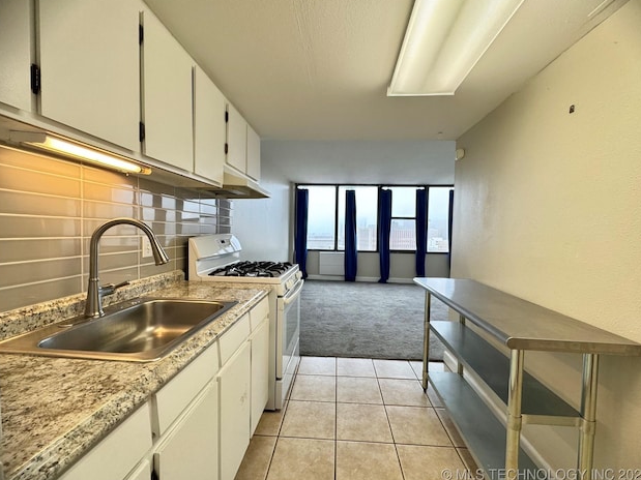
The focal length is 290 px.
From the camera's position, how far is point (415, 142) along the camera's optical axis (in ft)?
11.4

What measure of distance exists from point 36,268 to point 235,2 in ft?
4.03

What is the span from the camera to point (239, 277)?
1979 millimetres

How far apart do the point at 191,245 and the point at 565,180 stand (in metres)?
2.19

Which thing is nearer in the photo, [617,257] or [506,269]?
[617,257]

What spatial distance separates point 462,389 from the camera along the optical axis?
6.55ft

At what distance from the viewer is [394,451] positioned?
1.67 meters

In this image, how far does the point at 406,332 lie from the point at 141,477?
332 centimetres

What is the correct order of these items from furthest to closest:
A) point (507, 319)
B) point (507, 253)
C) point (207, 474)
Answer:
point (507, 253)
point (507, 319)
point (207, 474)

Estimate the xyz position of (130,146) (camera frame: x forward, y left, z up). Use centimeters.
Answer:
(106, 70, 35)

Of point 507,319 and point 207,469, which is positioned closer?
point 207,469

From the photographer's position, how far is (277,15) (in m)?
1.17

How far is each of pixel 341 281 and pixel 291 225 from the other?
185 centimetres

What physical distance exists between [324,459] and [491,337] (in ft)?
4.38

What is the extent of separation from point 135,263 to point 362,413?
1767 mm

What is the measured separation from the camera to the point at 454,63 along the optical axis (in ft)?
4.44

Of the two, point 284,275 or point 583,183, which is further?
point 284,275

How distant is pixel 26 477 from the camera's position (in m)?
0.44

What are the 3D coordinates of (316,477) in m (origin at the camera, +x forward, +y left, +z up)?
(1.48, 0.02, -1.24)

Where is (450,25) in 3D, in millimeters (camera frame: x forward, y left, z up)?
(1118, -512, 842)

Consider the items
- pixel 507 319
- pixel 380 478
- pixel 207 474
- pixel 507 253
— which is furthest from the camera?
pixel 507 253

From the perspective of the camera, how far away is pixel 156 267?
1.73 meters

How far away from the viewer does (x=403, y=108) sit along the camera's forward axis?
6.48 feet
